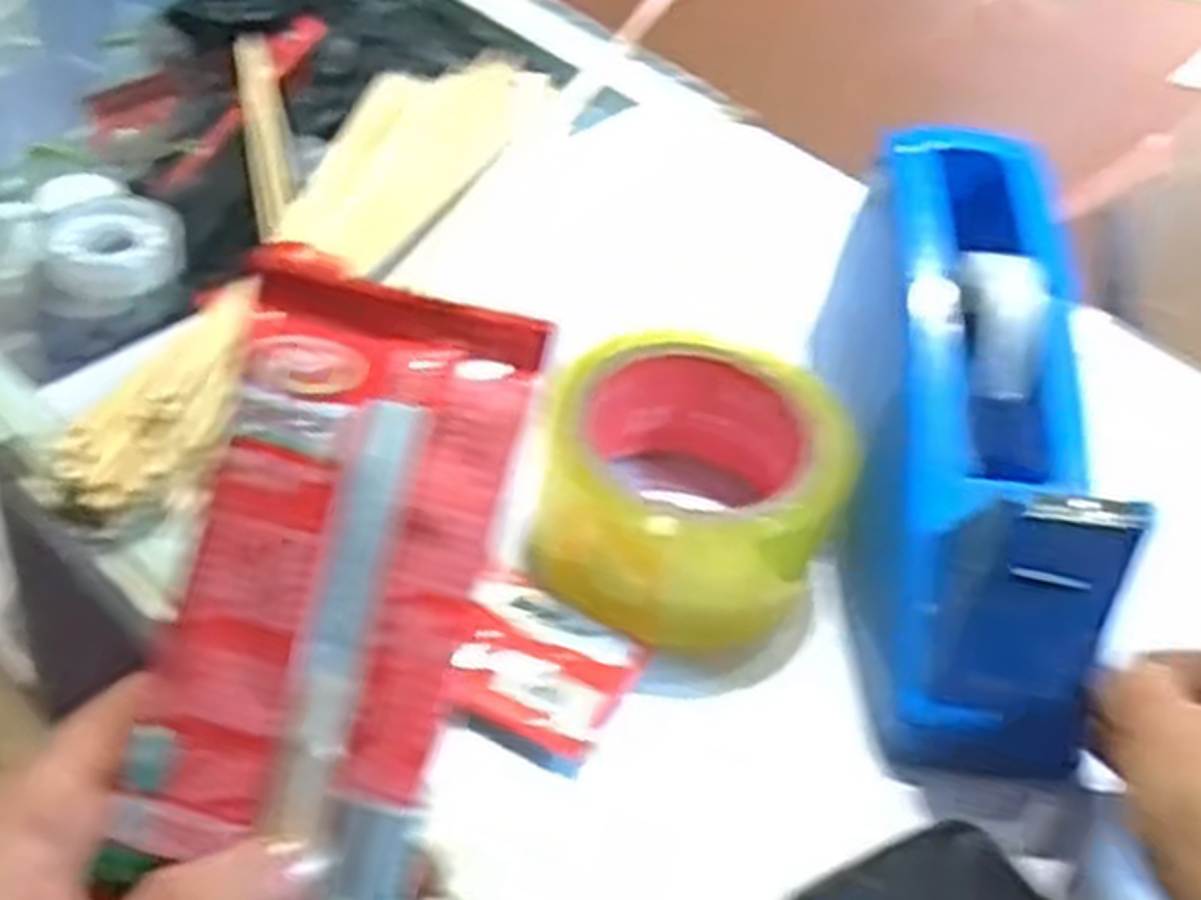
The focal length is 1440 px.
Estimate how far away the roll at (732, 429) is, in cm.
49.0
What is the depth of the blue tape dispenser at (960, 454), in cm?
50.1
